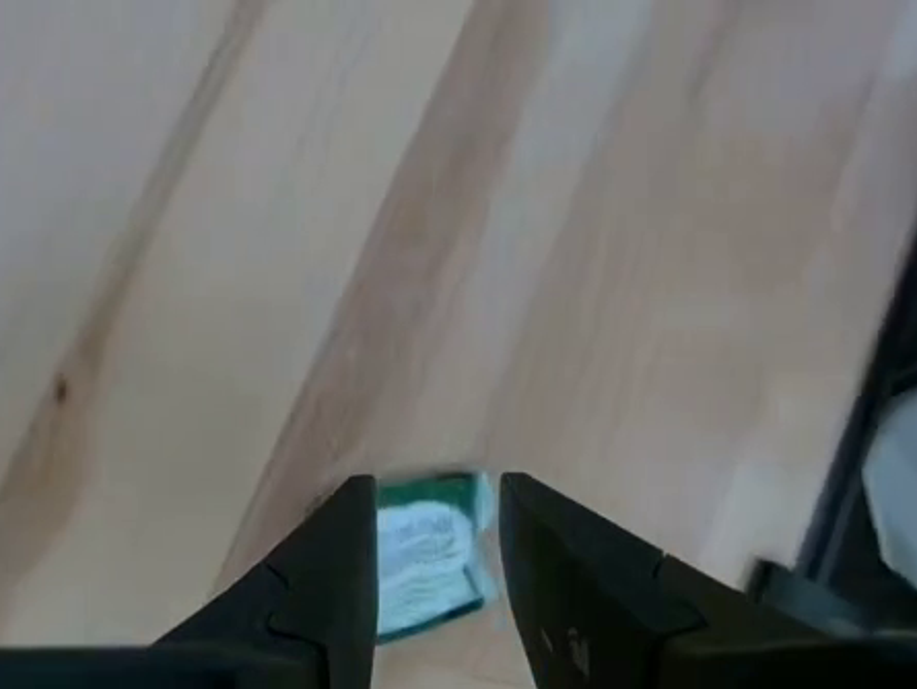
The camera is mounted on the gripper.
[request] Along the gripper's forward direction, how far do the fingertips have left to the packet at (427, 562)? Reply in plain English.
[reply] Along where the gripper points, the separation between its tips and the packet at (427, 562) is 4.1 cm.
